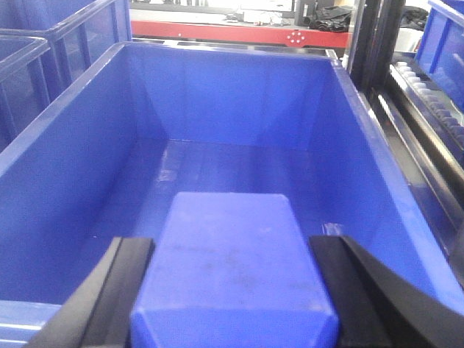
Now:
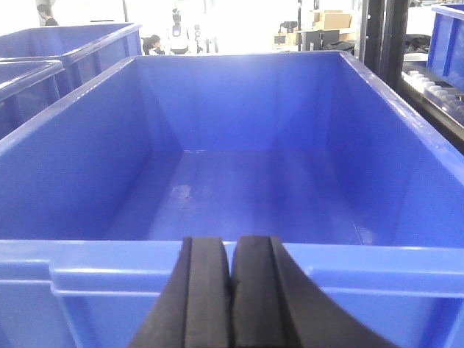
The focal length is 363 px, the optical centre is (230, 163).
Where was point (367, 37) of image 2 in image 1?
[361, 28]
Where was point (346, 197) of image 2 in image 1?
[321, 207]
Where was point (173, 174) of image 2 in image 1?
[158, 166]
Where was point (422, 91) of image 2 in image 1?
[405, 89]
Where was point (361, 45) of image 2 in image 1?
[354, 34]
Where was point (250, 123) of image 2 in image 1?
[237, 119]
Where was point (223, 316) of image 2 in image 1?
on the gripper
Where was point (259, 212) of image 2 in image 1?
hidden
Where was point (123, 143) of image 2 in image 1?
[110, 137]
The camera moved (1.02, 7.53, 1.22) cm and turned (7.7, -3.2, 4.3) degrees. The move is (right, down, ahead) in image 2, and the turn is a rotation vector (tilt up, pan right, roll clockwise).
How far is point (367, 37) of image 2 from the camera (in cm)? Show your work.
In image 1: (361, 28)
Lens distortion: small
Without the rotation = (361, 28) rotated by (-7.7, 3.2, -4.3) degrees = (370, 69)
Disparity in y = 69 - 37 = 32 px
Pixels from centre = 69 - 163 = -94 px
Depth = (focal length · move down - pixels from centre · move ahead) / disparity = (363 · 7.53 - (-94) · 1.22) / 32 = (2733.39 - (-114.68)) / 32 = 2848.07 / 32 = 89.0 cm
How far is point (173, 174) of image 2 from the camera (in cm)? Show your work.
In image 1: (158, 166)
Lens distortion: small
Without the rotation = (158, 166) rotated by (-7.7, 3.2, -4.3) degrees = (180, 220)
Disparity in y = 220 - 174 = 46 px
Pixels from centre = 220 - 163 = 57 px
Depth = (focal length · move down - pixels from centre · move ahead) / disparity = (363 · 7.53 - 57 · 1.22) / 46 = (2733.39 - 69.54) / 46 = 2663.85 / 46 = 57.9 cm
